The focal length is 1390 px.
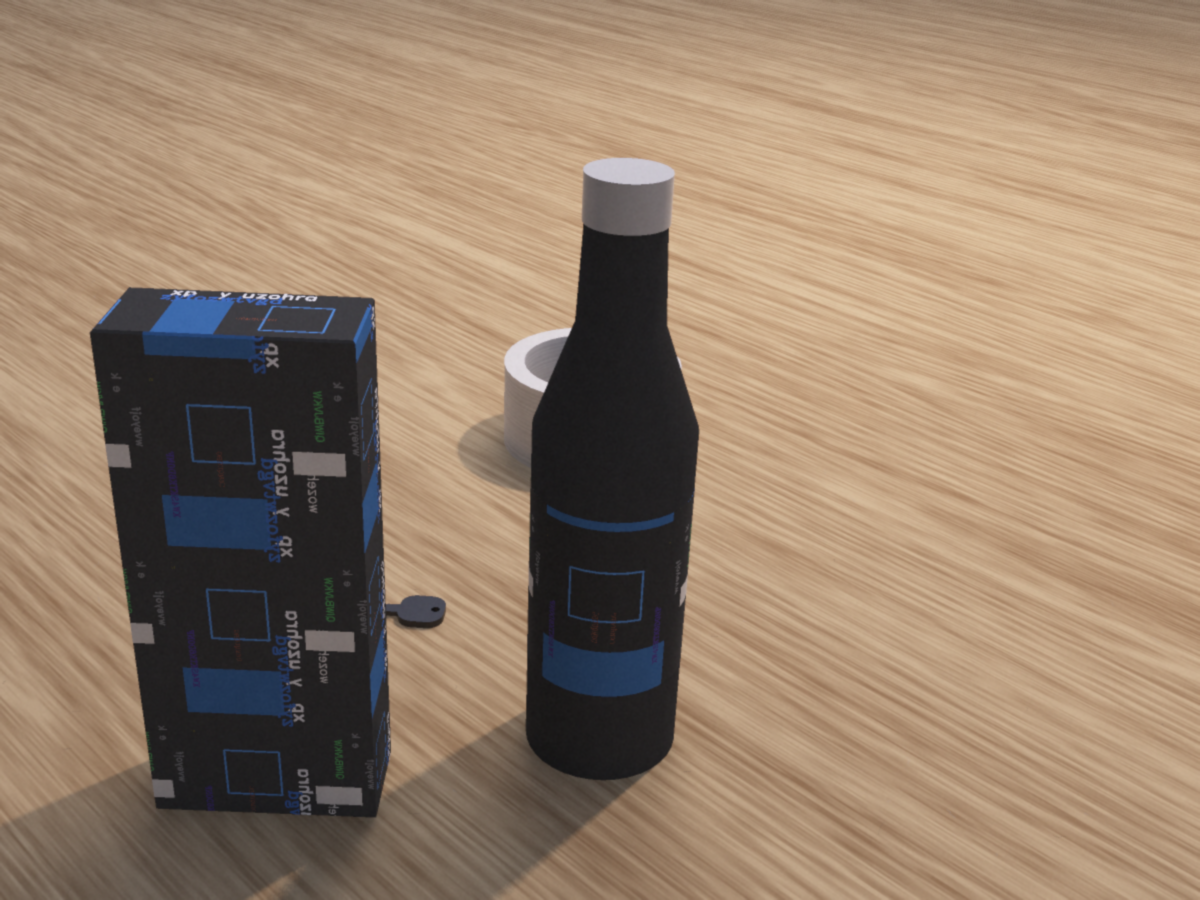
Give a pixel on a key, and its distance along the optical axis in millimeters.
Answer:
(418, 611), 623 millimeters

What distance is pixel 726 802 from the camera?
0.526 metres

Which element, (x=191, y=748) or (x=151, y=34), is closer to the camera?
(x=191, y=748)

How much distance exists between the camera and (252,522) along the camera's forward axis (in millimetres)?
452

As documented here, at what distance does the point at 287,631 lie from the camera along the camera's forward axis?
47.2cm

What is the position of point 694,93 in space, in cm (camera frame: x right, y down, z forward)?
(10.5, -39.7, 154.5)

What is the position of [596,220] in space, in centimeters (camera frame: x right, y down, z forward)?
(-0.1, -7.4, 45.0)

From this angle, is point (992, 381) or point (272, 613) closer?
point (272, 613)

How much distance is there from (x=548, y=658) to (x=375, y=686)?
0.066 m

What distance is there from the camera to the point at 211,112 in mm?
1387

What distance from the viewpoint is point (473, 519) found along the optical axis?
0.704 metres

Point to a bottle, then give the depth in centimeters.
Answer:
[612,496], 47.6 centimeters

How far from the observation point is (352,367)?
0.426m

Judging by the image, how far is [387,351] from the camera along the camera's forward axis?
2.903 ft

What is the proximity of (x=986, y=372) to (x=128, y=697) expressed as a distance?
571 millimetres

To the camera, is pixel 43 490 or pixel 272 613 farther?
pixel 43 490

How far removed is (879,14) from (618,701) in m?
1.730

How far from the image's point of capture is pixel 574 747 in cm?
52.9

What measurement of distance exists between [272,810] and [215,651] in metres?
0.072
